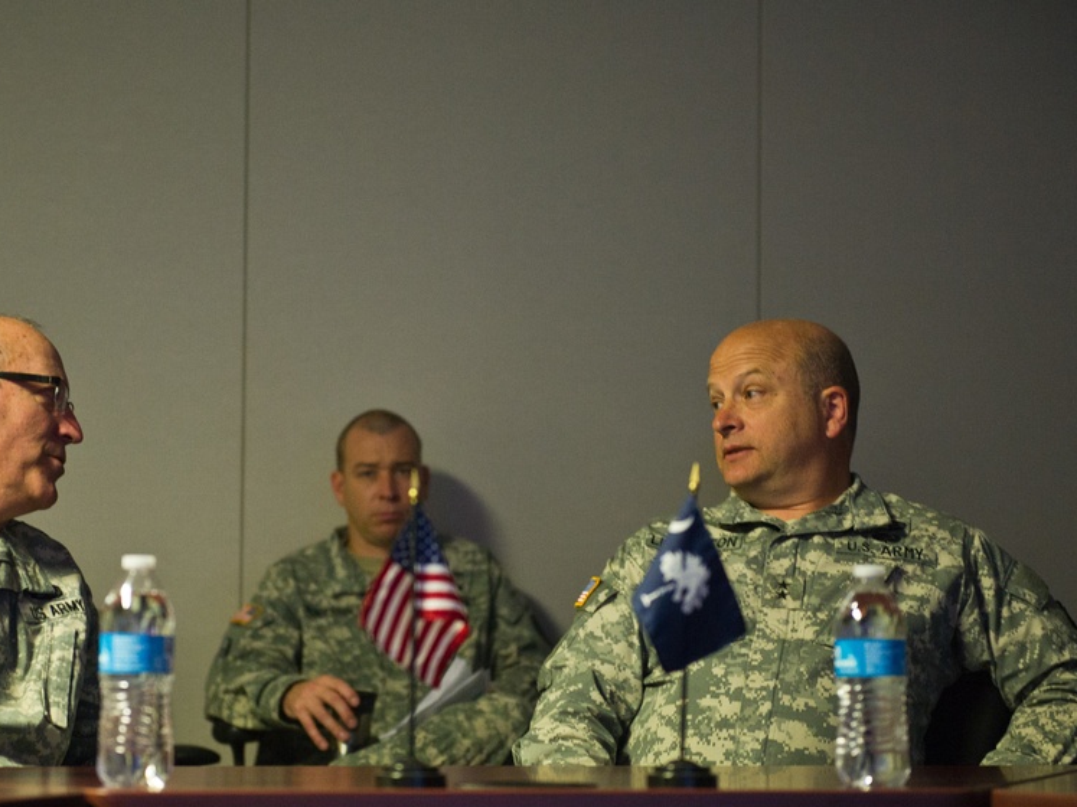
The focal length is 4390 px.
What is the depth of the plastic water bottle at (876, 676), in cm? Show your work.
Edges: (867, 563), (872, 789)
Physical span ≈ 20.6 cm
Apparent span = √((872 − 867)² + (789 − 563)²) = 226 px
Distance = focal length × physical span ÷ apparent span = 4390 × 20.6 ÷ 226 = 400.2 cm
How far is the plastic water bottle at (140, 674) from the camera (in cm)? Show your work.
Edges: (137, 554), (134, 789)
Physical span ≈ 21.1 cm
Apparent span = √((137 − 134)² + (789 − 554)²) = 235 px
Distance = focal length × physical span ÷ apparent span = 4390 × 21.1 ÷ 235 = 394.2 cm
